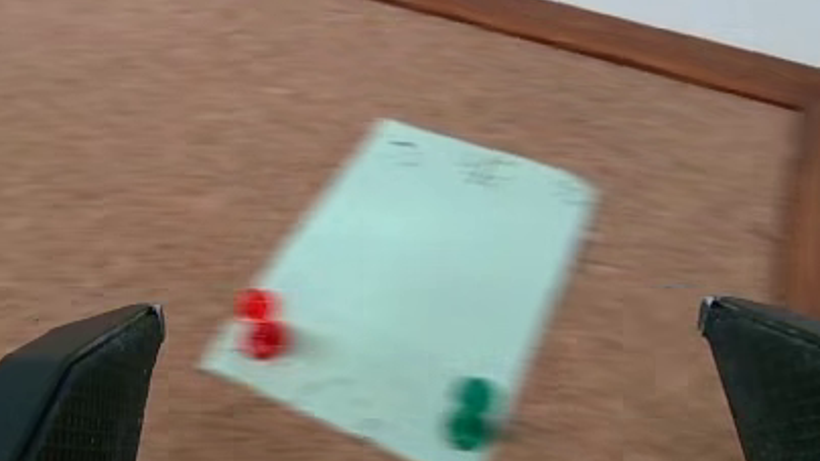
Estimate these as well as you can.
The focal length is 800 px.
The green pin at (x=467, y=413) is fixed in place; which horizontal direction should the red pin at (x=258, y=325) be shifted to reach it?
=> Right
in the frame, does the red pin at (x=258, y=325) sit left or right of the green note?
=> Left
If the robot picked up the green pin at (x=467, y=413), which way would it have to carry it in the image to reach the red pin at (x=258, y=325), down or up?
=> Up
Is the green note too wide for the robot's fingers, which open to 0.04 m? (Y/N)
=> Y
